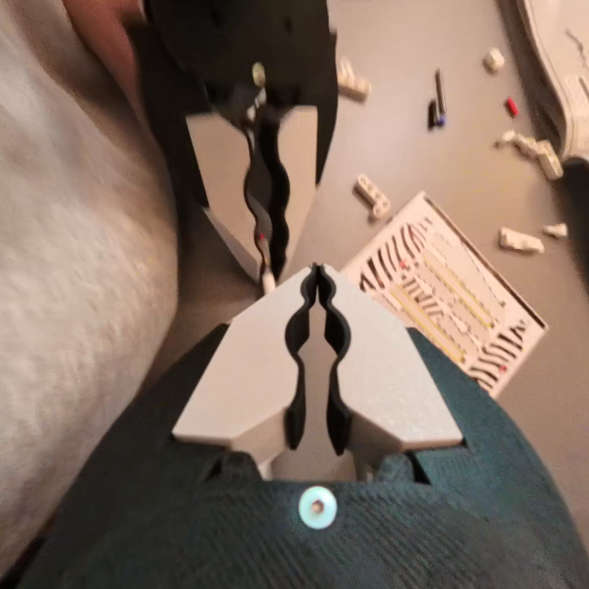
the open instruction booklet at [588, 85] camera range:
233 mm.
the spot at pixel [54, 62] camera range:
146 mm.
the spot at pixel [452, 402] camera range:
68 mm.
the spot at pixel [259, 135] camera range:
166 mm.
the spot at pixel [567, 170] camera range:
244 mm.
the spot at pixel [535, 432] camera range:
213 mm.
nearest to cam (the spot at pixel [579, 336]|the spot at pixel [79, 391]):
The spot at pixel [79, 391].
